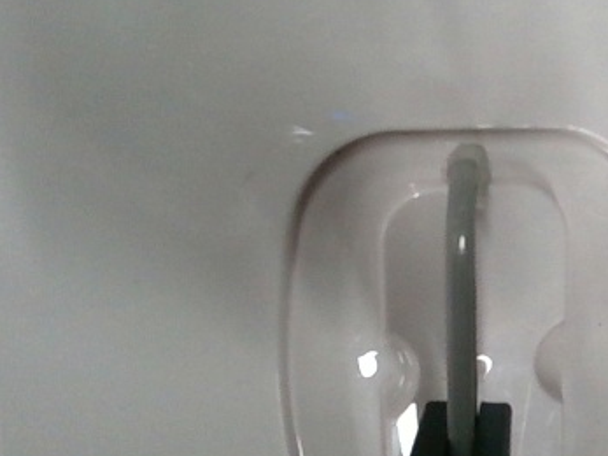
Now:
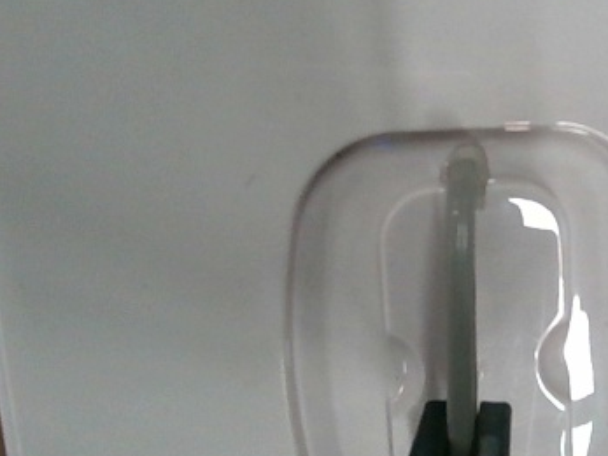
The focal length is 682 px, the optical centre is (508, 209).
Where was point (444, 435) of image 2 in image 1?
on the gripper
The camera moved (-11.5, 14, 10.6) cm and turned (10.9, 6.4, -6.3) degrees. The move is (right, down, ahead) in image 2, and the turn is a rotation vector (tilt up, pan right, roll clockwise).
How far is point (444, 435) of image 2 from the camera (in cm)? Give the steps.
Match in image 1: it moves with the camera, so can't triangulate
Estimated depth: about 14.5 cm
